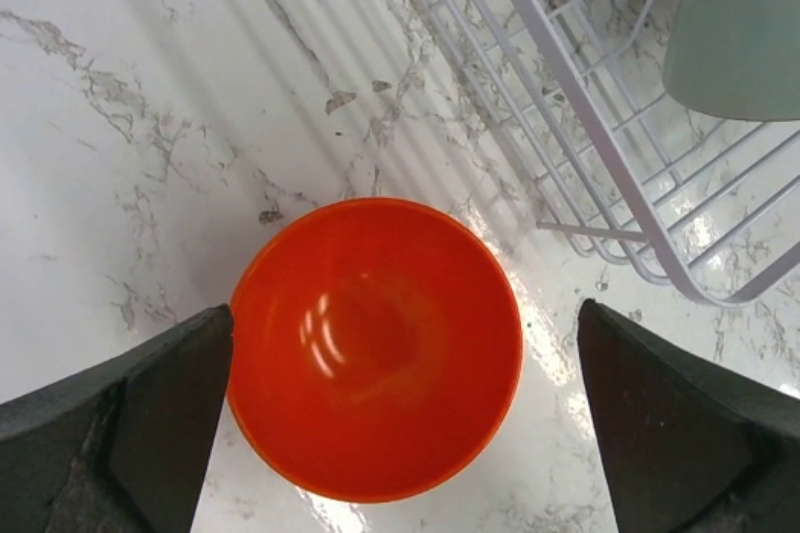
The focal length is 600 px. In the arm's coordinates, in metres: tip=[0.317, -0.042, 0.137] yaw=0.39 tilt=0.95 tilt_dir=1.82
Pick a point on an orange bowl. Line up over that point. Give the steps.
Orange bowl: at (374, 375)
Where the gripper would land: (360, 301)
Error right in the image ≈ 0.005 m
Error up in the image ≈ -0.031 m
Image right, in the arm's axes = (cos(yaw), sin(yaw)) = (cos(0.39), sin(0.39)) = (0.925, 0.380)
Image up, in the arm's axes = (-sin(yaw), cos(yaw)) = (-0.380, 0.925)
Move = error right · image right + error up · image up = 0.005 · (0.925, 0.380) + (-0.031) · (-0.380, 0.925) = (0.016, -0.027) m
New position = tip + move = (0.317, -0.042) + (0.016, -0.027) = (0.333, -0.069) m
Length of the move = √(0.016² + (-0.027)²) = 0.031 m
Lined up already (within 0.02 m)? 0.031 ≥ 0.02, so no
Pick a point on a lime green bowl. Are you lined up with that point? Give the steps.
Lime green bowl: at (779, 37)
Where the gripper would land: (360, 301)
Error right in the image ≈ 0.142 m
Error up in the image ≈ 0.096 m
Image right, in the arm's axes = (cos(yaw), sin(yaw)) = (cos(0.39), sin(0.39)) = (0.925, 0.380)
Image up, in the arm's axes = (-sin(yaw), cos(yaw)) = (-0.380, 0.925)
Move = error right · image right + error up · image up = 0.142 · (0.925, 0.380) + 0.096 · (-0.380, 0.925) = (0.095, 0.143) m
New position = tip + move = (0.317, -0.042) + (0.095, 0.143) = (0.412, 0.101) m
Length of the move = √(0.095² + 0.143²) = 0.172 m
Lined up (within 0.02 m)? 0.172 ≥ 0.02, so no
